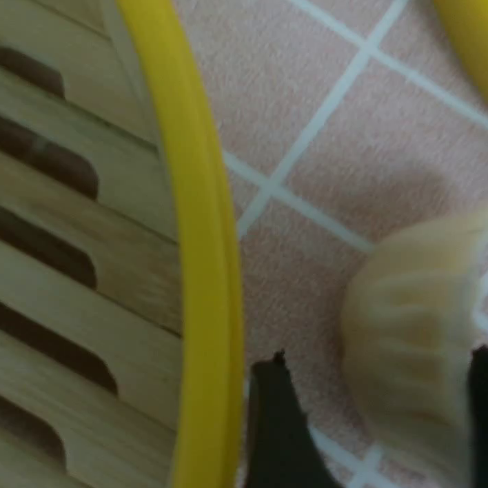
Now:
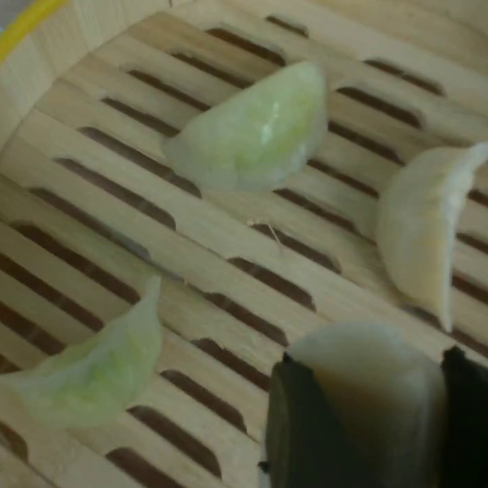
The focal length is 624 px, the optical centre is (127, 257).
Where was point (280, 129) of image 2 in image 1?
out of view
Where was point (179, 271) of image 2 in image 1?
out of view
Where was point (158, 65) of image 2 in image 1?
out of view
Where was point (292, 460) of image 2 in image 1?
on the gripper
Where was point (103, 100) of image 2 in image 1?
out of view
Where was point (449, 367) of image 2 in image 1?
on the gripper
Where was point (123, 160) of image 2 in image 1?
out of view
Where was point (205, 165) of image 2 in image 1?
out of view
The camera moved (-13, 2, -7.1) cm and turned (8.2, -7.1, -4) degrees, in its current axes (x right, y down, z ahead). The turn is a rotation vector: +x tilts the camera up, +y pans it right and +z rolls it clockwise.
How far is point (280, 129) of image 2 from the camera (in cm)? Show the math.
In image 1: out of view, so can't triangulate
Depth by eye ≈ 18.8 cm
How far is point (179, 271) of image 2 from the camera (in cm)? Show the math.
In image 1: out of view, so can't triangulate
Depth by eye ≈ 18.9 cm
